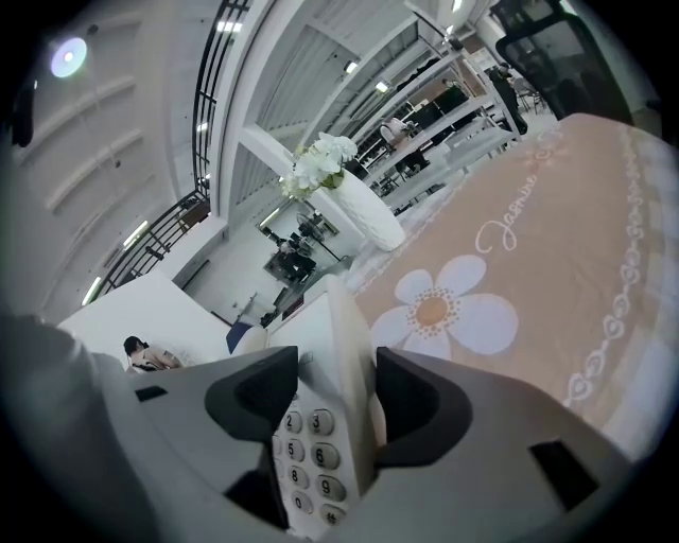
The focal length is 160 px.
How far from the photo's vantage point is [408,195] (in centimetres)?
166.6

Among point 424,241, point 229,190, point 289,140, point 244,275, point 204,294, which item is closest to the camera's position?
point 424,241

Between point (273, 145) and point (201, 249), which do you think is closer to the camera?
point (273, 145)

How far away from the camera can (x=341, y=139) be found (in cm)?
22.1

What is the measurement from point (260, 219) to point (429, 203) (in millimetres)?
6028

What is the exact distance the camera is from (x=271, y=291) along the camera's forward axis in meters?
4.939

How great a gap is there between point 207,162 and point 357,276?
3991 mm

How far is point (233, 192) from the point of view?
2691 millimetres

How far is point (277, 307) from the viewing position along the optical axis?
474.9 centimetres

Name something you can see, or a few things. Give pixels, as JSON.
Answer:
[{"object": "keypad", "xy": [306, 458]}]

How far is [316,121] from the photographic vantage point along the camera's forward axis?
52.09 inches

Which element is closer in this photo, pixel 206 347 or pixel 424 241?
pixel 424 241

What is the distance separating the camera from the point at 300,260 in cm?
492.4

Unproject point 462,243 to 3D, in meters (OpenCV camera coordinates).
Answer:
(0.181, -0.038, 0.199)

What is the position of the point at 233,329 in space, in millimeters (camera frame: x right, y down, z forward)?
(-1305, 758, 1742)

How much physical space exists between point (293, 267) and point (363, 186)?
4.675m

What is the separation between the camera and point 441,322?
0.153 m

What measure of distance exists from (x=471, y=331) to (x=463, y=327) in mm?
10
